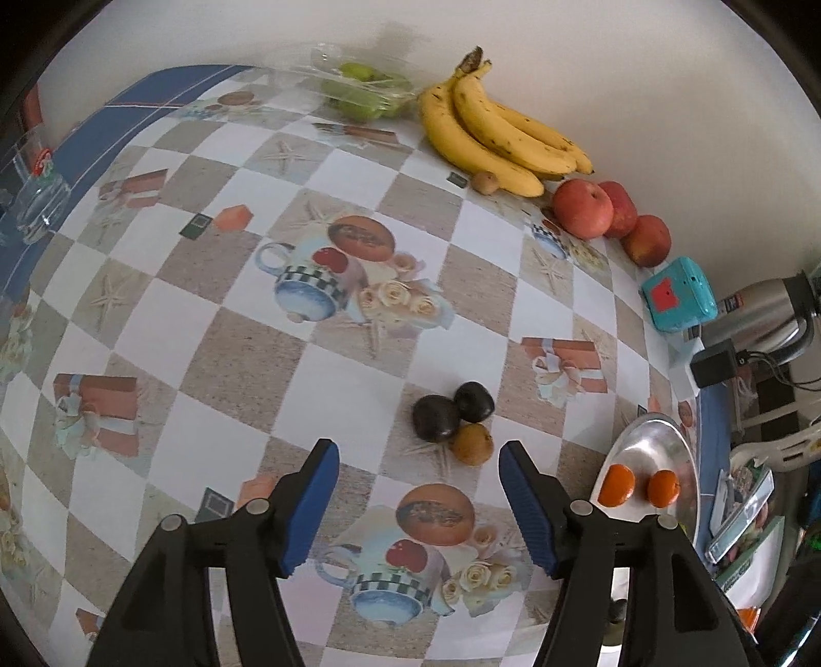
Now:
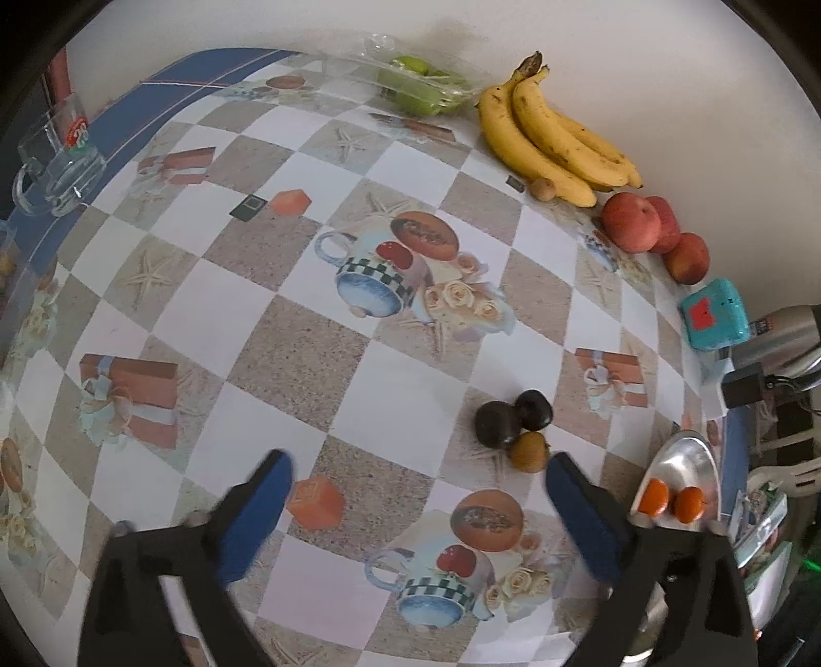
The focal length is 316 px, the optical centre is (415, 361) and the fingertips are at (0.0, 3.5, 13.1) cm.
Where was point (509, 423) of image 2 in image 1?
[446, 416]
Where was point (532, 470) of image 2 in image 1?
[476, 462]
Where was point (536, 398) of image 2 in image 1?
[475, 390]
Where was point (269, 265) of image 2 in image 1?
[214, 279]
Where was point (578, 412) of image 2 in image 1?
[527, 402]
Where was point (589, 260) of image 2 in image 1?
[537, 249]
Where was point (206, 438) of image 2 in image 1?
[164, 445]
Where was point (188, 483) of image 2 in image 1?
[151, 487]
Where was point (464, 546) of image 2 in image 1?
[413, 540]
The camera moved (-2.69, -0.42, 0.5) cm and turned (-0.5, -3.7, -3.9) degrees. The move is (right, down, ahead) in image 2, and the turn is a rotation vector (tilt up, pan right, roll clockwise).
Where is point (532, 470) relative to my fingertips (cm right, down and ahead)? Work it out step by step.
Match in image 1: (476, 462)
Lens distortion: too large to triangulate
Depth by eye: about 17.0 cm
Right of the camera: about 6.9 cm
Down from the camera: about 6.4 cm
Offset = (right, down, depth) - fingertips = (6.9, 6.4, 17.0) - (0.0, 3.5, 13.1) = (6.9, 2.9, 3.9) cm
Between the fingers? no
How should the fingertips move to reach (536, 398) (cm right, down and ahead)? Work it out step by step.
Match in image 1: (475, 390)
Lens distortion: too large to triangulate
Depth by eye: about 18.4 cm
Right of the camera: about 7.4 cm
Down from the camera: about 2.3 cm
Offset = (right, down, depth) - fingertips = (7.4, 2.3, 18.4) - (0.0, 3.5, 13.1) = (7.4, -1.2, 5.3) cm
Between the fingers? no
